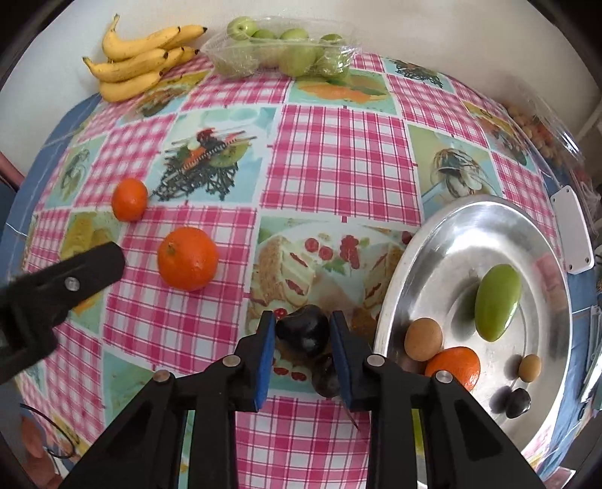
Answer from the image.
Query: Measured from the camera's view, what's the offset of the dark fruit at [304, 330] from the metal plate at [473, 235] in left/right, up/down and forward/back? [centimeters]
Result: Left by 13.8 centimeters, down by 5.6 centimeters and back by 3.1 centimeters
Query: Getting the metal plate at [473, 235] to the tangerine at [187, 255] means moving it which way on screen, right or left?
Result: Left
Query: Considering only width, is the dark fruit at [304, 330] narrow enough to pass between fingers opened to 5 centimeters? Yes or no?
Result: Yes
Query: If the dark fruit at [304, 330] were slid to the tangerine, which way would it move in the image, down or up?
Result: Up
